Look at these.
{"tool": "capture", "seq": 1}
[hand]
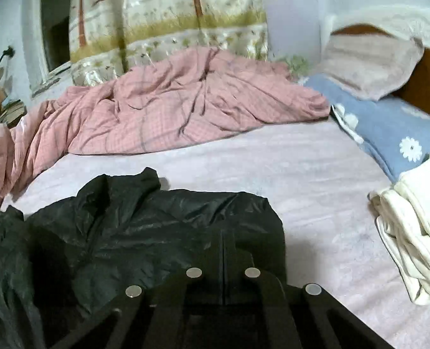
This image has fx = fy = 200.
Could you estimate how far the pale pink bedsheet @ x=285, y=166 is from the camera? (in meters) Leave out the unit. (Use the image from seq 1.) 0.347
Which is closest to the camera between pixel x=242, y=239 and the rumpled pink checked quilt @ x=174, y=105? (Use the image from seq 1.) pixel x=242, y=239
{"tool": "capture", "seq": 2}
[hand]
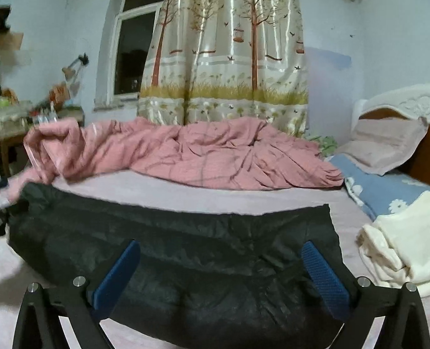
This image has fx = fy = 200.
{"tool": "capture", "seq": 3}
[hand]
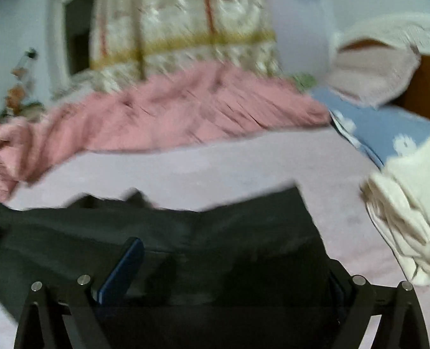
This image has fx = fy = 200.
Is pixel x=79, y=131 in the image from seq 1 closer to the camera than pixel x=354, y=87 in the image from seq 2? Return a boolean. True
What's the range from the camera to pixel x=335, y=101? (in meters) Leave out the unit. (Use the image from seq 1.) 0.470
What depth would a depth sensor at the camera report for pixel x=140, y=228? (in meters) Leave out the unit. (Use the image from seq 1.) 0.240
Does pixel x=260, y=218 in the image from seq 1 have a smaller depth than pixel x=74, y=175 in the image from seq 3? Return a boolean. True
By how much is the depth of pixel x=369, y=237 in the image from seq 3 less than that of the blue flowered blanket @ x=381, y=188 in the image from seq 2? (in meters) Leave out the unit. 0.268
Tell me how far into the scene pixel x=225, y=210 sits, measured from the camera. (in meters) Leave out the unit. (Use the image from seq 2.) 0.498
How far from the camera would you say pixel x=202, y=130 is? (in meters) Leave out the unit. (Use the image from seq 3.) 0.495
